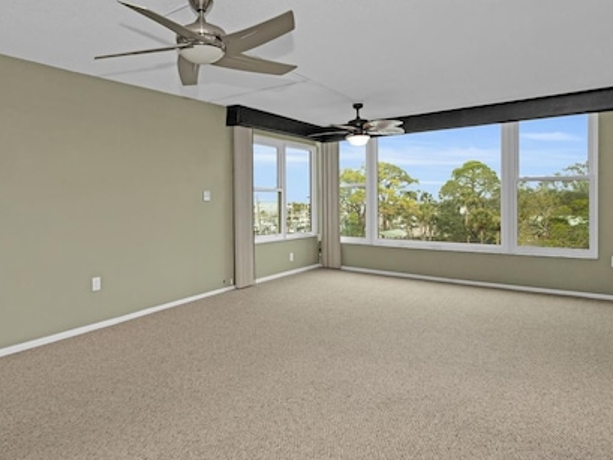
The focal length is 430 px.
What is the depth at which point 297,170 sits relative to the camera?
740 centimetres

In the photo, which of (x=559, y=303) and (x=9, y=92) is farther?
(x=559, y=303)

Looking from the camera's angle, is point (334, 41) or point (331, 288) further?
point (331, 288)

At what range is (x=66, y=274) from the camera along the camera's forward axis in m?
3.74

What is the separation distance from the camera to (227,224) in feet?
18.7

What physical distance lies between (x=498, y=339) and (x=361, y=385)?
1.70 m

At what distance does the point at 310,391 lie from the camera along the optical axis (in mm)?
2860

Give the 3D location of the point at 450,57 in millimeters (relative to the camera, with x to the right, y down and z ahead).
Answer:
(1222, -1505, 3907)

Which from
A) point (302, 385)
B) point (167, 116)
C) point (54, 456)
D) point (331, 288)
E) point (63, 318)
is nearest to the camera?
point (54, 456)

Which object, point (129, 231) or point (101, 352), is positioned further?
point (129, 231)

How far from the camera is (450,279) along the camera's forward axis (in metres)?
6.74

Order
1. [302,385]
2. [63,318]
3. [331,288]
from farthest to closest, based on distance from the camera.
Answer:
[331,288]
[63,318]
[302,385]

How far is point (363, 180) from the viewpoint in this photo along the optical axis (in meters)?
7.56

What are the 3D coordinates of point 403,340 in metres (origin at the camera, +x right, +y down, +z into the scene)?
(0.83, 0.97, 3.94)

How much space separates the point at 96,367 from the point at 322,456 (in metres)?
1.89

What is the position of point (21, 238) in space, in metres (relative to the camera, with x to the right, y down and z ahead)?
(-2.44, 0.08, 3.38)

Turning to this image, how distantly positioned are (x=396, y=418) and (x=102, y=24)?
3159 mm

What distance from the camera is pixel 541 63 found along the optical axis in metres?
4.21

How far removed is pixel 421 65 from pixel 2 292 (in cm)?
418

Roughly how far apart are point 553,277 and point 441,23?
13.6 feet

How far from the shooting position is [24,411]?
2407 millimetres

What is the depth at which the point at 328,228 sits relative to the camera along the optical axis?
7.66m

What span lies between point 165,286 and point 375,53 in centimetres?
326
